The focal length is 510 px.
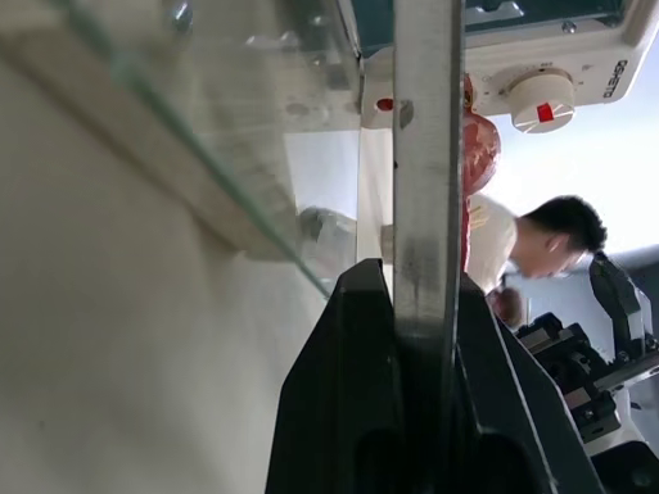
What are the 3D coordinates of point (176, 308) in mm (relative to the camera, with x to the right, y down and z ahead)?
(-46, 19, 156)

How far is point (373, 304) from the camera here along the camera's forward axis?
0.243ft

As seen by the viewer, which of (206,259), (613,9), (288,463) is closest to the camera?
(288,463)

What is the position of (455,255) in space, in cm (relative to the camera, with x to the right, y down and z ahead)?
(1.5, 0.1, 6.1)

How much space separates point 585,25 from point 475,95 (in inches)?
3.22

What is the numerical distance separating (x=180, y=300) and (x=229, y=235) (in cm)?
3.7

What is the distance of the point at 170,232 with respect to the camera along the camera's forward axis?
155 millimetres

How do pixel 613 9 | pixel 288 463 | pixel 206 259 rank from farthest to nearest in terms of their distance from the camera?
pixel 613 9
pixel 206 259
pixel 288 463

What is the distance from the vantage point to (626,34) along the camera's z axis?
11.54 inches

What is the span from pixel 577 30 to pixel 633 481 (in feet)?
0.834

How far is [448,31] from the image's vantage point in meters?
0.059

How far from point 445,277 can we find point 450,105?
0.82 inches

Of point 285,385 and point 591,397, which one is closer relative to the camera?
point 285,385

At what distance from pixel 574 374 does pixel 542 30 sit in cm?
21.1

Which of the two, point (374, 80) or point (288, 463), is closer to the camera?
point (288, 463)

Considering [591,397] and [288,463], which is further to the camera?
[591,397]

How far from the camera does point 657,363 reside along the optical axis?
0.771 feet

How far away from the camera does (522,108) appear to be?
0.342 metres

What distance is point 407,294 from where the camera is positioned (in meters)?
0.064

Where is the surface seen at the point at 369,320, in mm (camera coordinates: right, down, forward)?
(6, 10, 70)

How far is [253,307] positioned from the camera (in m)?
0.204

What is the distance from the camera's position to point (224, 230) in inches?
7.23

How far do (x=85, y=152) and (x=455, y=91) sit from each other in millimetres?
96
